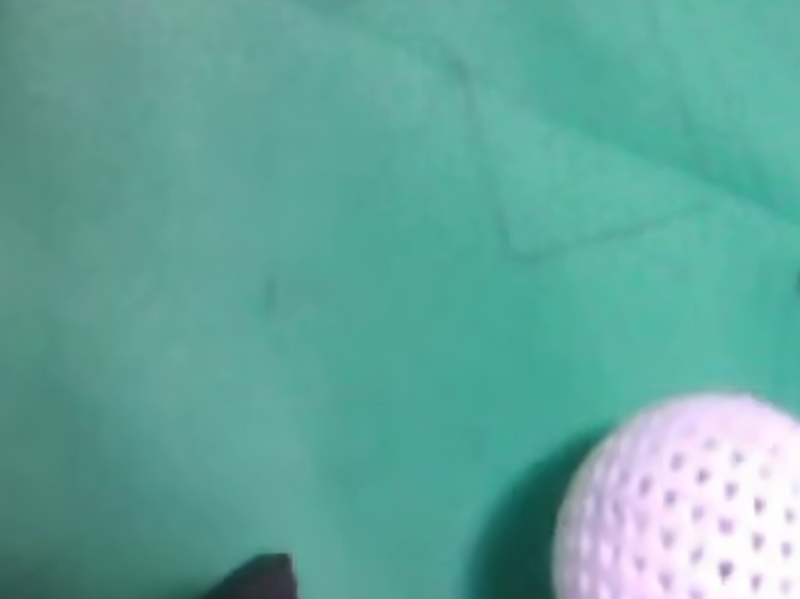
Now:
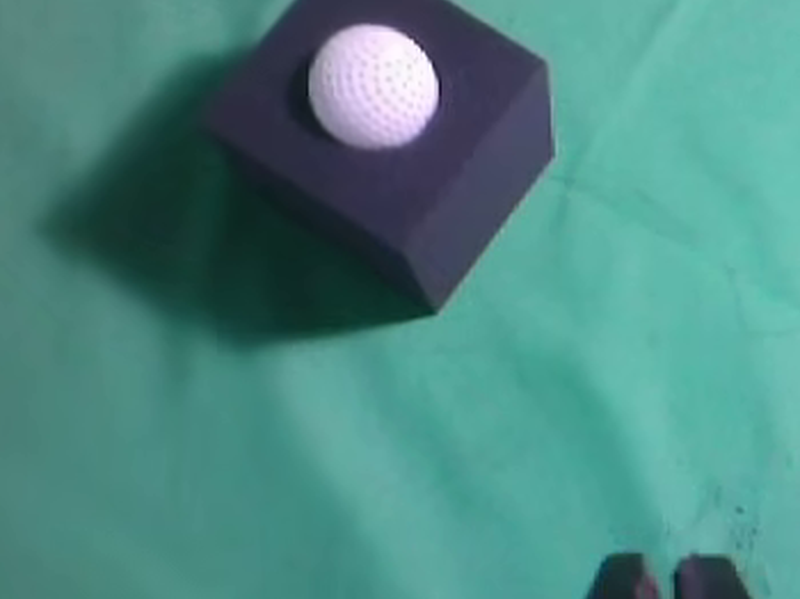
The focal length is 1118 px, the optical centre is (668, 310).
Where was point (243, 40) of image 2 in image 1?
out of view
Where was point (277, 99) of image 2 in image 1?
out of view
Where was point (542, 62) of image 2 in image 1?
out of view
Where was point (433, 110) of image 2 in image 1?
out of view
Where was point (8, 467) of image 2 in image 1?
out of view
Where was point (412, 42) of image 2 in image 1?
out of view
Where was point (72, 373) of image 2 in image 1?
out of view
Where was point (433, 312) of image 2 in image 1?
out of view
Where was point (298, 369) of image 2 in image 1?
out of view
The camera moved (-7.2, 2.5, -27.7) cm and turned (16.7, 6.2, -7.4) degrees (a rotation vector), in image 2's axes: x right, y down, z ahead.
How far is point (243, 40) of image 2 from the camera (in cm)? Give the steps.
Same point in image 1: out of view, so can't triangulate
Depth ≈ 46.9 cm
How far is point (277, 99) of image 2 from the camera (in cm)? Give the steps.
Same point in image 1: out of view, so can't triangulate
Depth ≈ 37.1 cm
